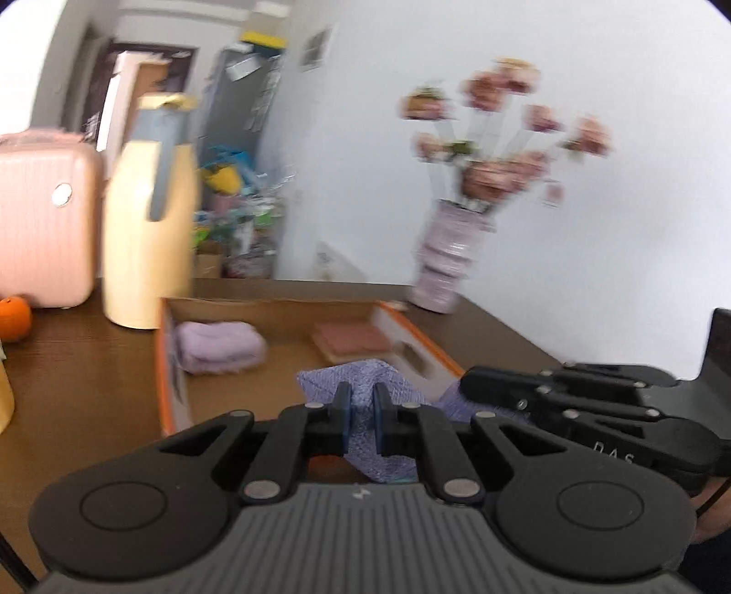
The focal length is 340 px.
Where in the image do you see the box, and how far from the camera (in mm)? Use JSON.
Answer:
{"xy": [274, 302], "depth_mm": 442}

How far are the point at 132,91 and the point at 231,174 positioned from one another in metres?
2.828

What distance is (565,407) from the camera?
0.189 meters

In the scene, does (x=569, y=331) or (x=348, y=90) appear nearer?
(x=569, y=331)

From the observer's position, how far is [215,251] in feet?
6.924

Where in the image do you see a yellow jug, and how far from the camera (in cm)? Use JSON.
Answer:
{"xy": [146, 229], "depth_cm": 34.2}

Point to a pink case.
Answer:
[44,220]

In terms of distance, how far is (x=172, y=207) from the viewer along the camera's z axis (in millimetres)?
355

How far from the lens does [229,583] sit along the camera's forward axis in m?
0.033

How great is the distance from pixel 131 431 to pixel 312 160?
1.798 metres

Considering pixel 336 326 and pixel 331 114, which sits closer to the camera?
pixel 336 326

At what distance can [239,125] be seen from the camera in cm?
250.9

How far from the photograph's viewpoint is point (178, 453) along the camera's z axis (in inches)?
2.72

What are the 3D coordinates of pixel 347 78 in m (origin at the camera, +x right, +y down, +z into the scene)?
(-0.082, -1.171, 1.491)

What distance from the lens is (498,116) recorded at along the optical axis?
810 mm

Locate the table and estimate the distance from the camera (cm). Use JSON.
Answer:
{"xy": [82, 366], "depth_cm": 29.4}

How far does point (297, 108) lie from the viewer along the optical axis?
2017 millimetres

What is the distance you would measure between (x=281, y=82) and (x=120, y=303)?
105.62 inches

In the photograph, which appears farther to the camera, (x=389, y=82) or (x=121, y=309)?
(x=389, y=82)

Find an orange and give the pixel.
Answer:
[14,318]

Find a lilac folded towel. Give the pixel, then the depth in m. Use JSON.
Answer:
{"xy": [219, 347], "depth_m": 0.361}

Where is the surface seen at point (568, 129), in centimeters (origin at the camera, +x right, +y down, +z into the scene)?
(49.8, -42.7, 64.3)

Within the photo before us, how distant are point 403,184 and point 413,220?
15.5 centimetres
